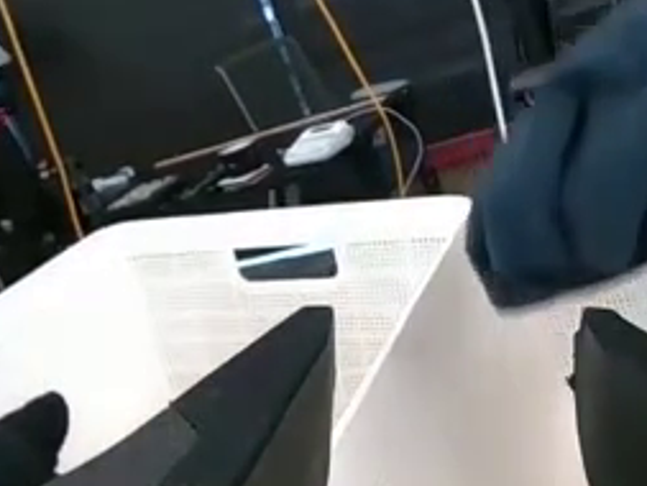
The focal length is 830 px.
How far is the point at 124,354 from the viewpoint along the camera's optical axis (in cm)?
64.5

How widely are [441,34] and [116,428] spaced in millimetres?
2798

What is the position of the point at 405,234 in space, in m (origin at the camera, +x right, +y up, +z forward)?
(0.054, 0.006, 0.543)

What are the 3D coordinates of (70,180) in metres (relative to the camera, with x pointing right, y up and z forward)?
(-0.797, 0.201, 2.643)

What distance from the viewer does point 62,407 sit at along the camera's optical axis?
444mm

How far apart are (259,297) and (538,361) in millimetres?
209

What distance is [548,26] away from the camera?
1166 millimetres

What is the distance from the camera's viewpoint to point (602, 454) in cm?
9.2

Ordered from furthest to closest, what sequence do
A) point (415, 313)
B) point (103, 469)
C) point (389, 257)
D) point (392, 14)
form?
point (392, 14) → point (389, 257) → point (415, 313) → point (103, 469)

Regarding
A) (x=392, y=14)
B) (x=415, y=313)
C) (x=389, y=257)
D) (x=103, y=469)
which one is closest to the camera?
(x=103, y=469)

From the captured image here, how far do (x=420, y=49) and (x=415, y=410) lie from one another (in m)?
3.013

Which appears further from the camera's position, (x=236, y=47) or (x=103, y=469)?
(x=236, y=47)

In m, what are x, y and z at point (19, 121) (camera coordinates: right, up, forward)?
(-0.895, 0.360, 2.461)

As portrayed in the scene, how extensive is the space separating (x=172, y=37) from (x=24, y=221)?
1266 millimetres

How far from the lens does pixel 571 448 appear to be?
0.534 m

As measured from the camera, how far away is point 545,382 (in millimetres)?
519

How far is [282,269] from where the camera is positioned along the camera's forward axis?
598 millimetres

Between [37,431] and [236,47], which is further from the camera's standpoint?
[236,47]

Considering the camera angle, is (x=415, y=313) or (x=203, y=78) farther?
(x=203, y=78)

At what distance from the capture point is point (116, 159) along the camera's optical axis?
364.3cm

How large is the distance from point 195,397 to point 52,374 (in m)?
0.535

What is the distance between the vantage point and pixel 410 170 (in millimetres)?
2650
